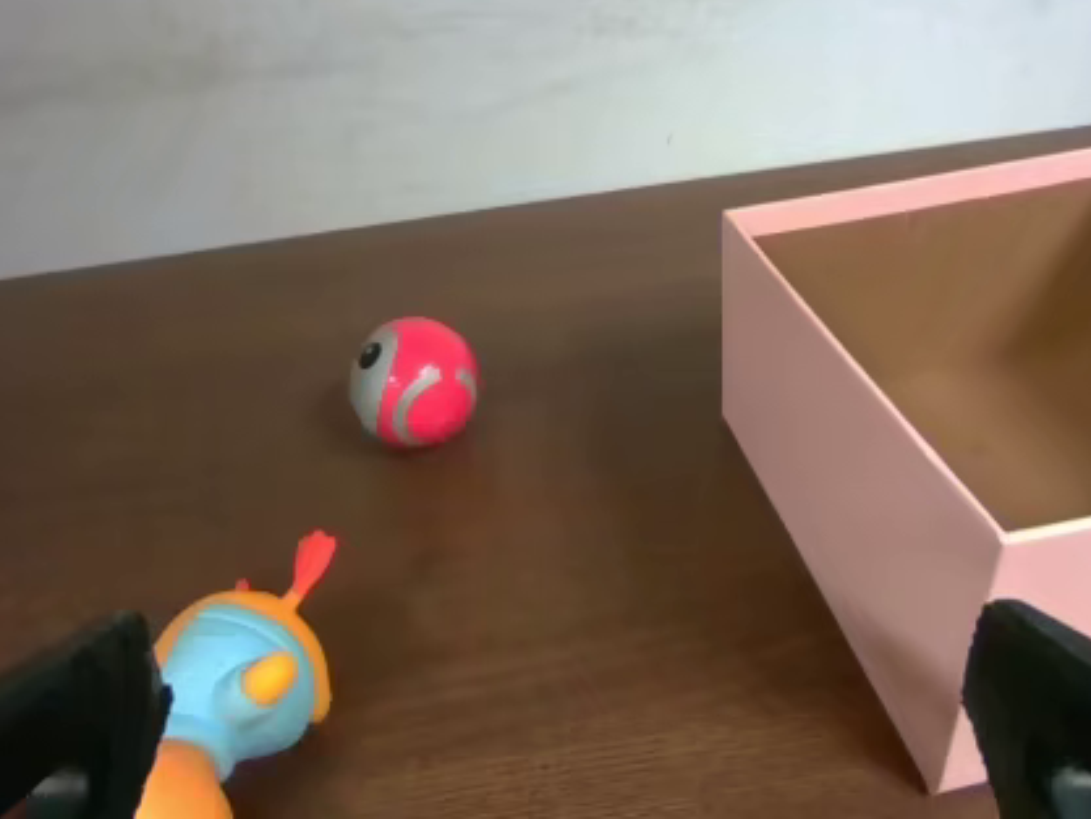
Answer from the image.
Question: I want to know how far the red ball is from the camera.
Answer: approx. 37.5 centimeters

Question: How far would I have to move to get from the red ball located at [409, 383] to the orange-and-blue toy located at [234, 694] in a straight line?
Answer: approx. 15.8 centimeters

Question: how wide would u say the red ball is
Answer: approx. 5.8 centimeters

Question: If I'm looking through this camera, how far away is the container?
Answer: approx. 26.5 centimeters

